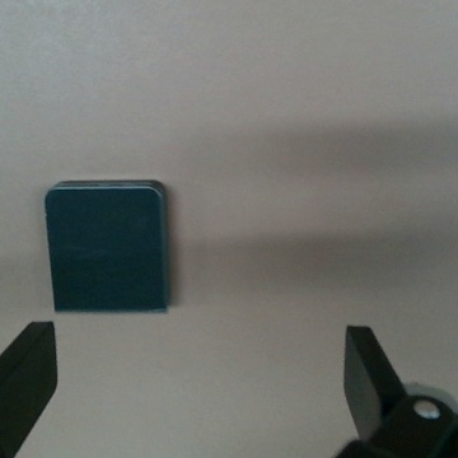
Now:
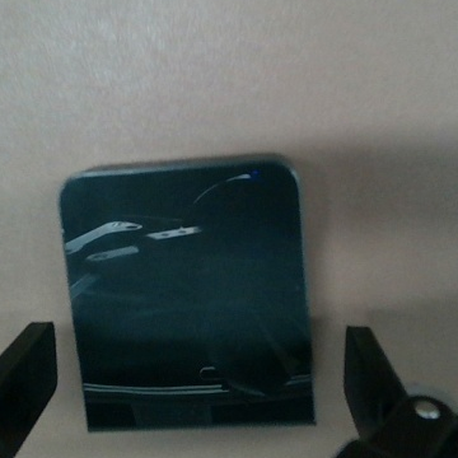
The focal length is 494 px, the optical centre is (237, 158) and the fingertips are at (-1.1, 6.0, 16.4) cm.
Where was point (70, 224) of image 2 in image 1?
[52, 222]
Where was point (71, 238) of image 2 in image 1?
[52, 227]
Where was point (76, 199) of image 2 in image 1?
[58, 204]
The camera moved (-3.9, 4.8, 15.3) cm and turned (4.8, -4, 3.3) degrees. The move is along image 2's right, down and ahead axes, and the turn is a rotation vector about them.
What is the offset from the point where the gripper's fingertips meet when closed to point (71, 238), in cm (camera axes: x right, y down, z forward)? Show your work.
Match in image 1: (52, 227)
Lens distortion: small
With the camera's turn undone = (52, 227) rotated by (-4.8, 4, -3.3) degrees = (93, 277)
Parallax in y = 277 - 238 = 39 px
Pixels from centre = 277 - 158 = 119 px
Depth = (focal length × move down - pixels from centre × move ahead) / parallax = (494 × 4.8 - 119 × 15.3) / 39 = (2371.2 - 1820.7) / 39 = 550.5 / 39 = 14.1 cm
Right of the camera = (x - centre x) × depth / focal length = (71 - 237) × 14.1 / 494 = -4.7 cm
Down from the camera = (y - centre y) × depth / focal length = (238 - 158) × 14.1 / 494 = 2.3 cm
From the fingertips = (right, down, depth) - fingertips = (-4.7, 2.3, 14.1) - (-1.1, 6.0, 16.4) = (-3.6, -3.7, -2.3) cm
Would the fingertips close on that exact spot? no
